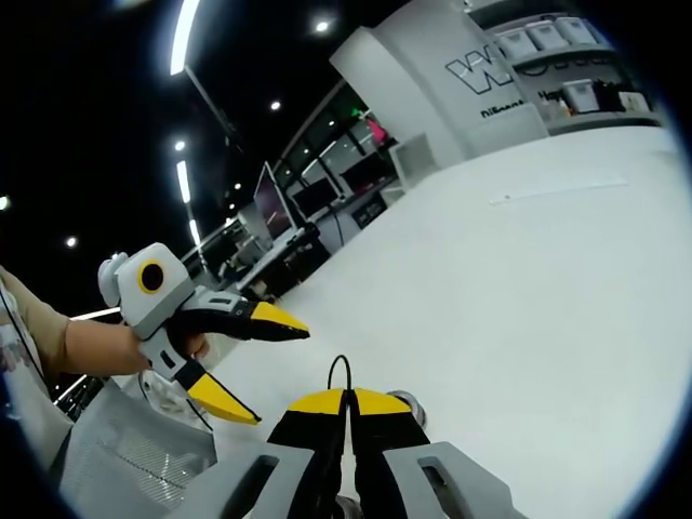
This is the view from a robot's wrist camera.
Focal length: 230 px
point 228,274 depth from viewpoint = 326.2 centimeters.
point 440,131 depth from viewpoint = 174.3 centimeters.
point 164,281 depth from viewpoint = 15.4 centimeters.
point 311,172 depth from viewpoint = 400.7 centimeters.
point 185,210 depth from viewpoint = 310.3 centimeters.
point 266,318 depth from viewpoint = 16.6 centimeters.
